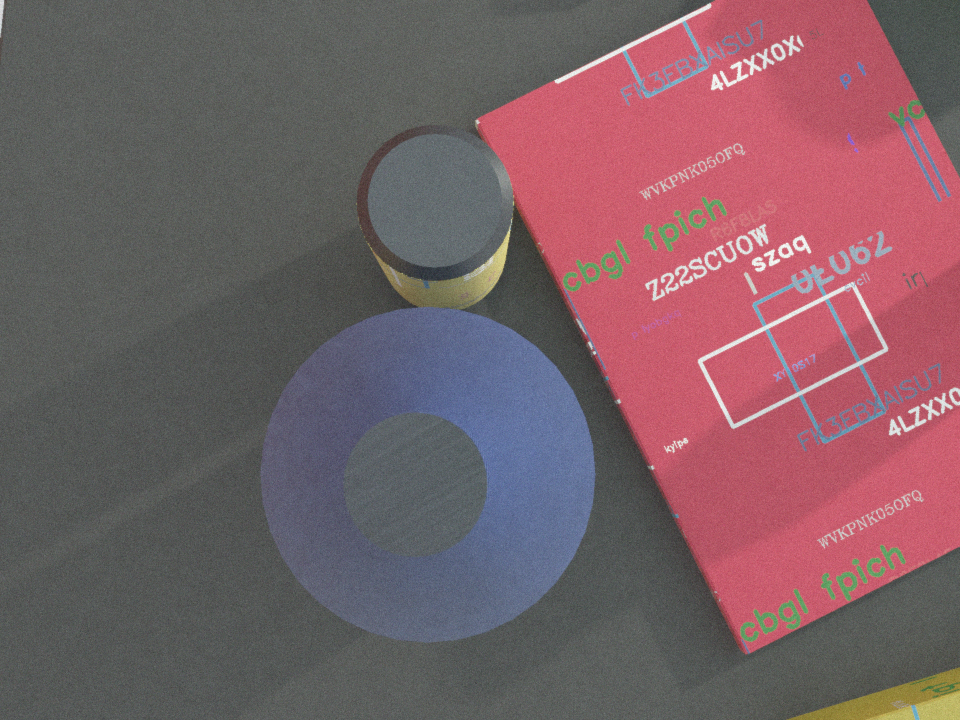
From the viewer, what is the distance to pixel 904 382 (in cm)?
59.7

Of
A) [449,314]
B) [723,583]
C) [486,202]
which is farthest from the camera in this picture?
[723,583]

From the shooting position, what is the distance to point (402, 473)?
298mm

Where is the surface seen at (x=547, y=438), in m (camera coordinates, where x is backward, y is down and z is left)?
(-0.354, 0.019, -0.017)

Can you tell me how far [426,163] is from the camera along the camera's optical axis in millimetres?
480

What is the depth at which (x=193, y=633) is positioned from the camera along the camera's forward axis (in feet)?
1.983

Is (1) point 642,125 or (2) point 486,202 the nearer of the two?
(2) point 486,202

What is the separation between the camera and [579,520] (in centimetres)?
37.1

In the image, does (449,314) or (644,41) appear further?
(644,41)

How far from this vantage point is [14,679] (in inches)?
23.75

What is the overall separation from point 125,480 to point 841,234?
0.320 meters

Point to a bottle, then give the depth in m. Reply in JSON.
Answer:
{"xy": [427, 474], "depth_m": 0.298}

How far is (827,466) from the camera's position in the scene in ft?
1.954

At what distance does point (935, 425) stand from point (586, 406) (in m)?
0.145

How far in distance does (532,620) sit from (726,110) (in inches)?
9.06

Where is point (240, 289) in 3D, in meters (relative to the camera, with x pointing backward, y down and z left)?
(-0.612, -0.030, 0.102)

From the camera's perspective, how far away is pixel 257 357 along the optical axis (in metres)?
0.610

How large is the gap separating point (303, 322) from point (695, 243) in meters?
0.169
